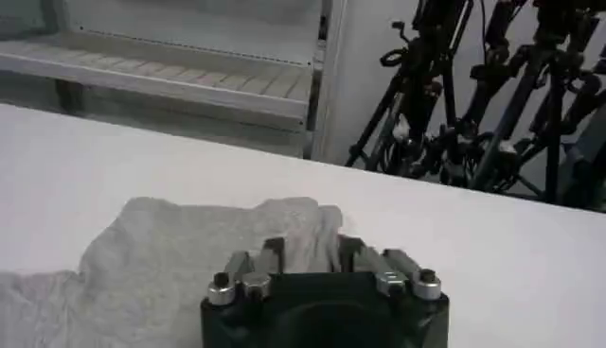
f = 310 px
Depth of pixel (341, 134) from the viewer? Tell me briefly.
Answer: From the lens, pixel (341, 134) is about 46.2 inches away.
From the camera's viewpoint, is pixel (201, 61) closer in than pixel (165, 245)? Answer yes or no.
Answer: No.
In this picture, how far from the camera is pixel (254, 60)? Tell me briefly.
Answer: Pixel (254, 60) appears at a camera distance of 39.6 inches.
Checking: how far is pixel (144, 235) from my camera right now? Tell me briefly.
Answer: The estimated depth of pixel (144, 235) from the camera is 8.5 inches.
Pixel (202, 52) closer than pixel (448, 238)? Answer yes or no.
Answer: No.
